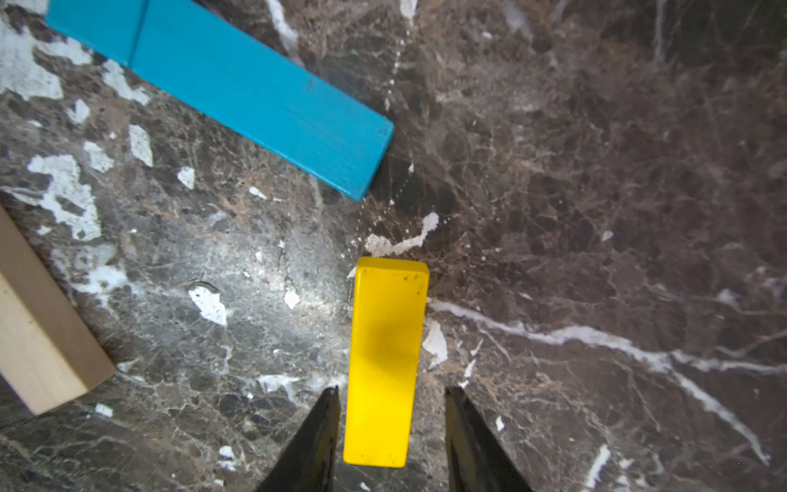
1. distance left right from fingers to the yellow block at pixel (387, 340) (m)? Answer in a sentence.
Measured left/right from the fingertips, the yellow block at pixel (387, 340) sits 0.002 m left.
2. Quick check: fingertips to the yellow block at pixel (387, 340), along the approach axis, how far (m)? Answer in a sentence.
Only counting the approach direction, the yellow block at pixel (387, 340) is forward of the fingertip plane by 0.017 m.
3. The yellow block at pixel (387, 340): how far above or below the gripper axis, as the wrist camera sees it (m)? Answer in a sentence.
In the gripper frame, the vertical correction needed to align with the yellow block at pixel (387, 340) is 0.010 m up.
